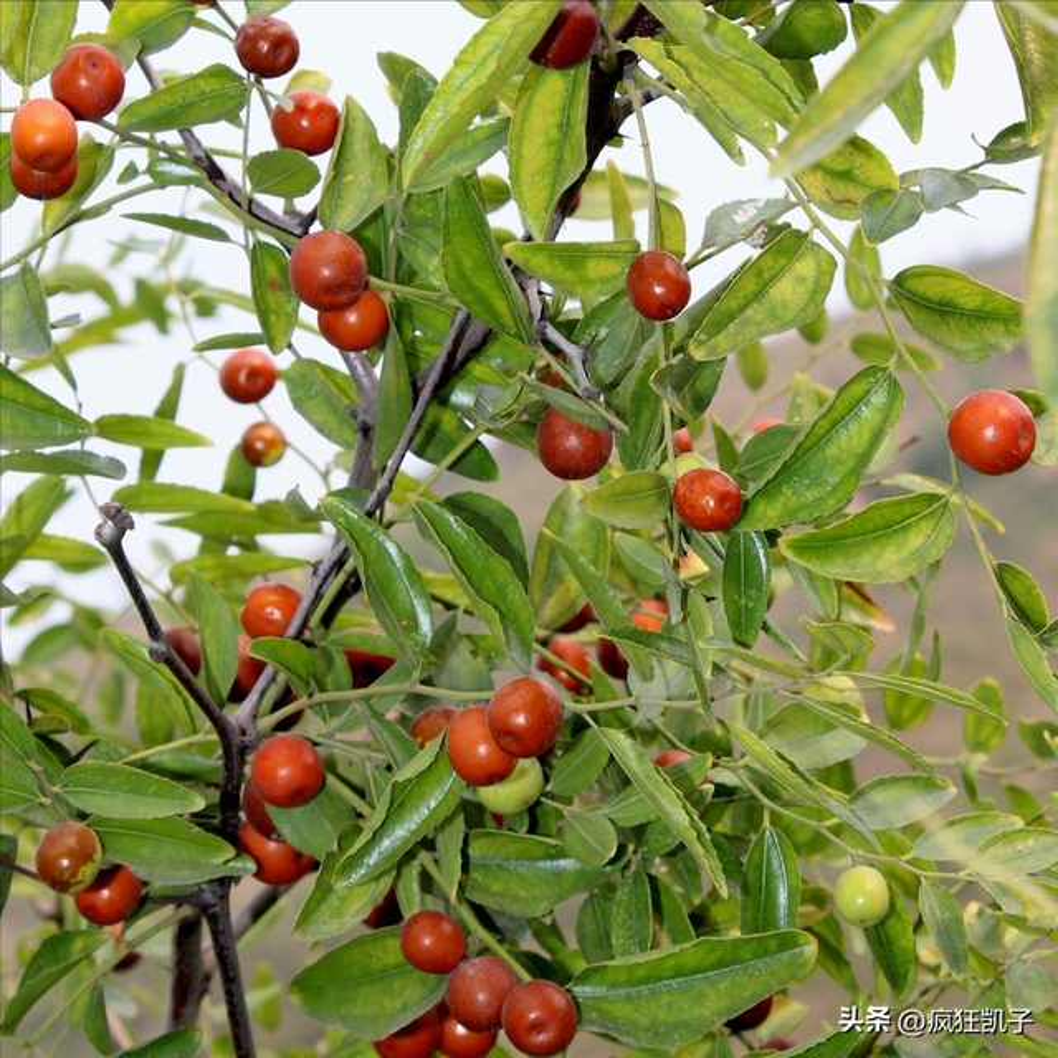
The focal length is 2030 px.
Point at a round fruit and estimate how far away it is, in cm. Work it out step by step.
Position in the image: (992, 432)
Opposite edges: (951, 415), (1034, 448)
Apparent span = sqrt((1034 - 951)^2 + (448 - 415)^2) = 89 px
True span ≈ 1.7 cm
Distance from the camera = focal length * true span / apparent span = 2030 * 1.7 / 89 = 38.8 cm
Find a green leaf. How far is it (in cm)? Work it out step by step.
Position in the image: (688, 986)
Opposite edges: (582, 1015), (814, 953)
Apparent span = sqrt((814 - 582)^2 + (1015 - 953)^2) = 240 px
True span ≈ 4.9 cm
Distance from the camera = focal length * true span / apparent span = 2030 * 4.9 / 240 = 41.4 cm
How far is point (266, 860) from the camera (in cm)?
49.1
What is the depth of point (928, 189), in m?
0.387
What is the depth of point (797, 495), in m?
0.392
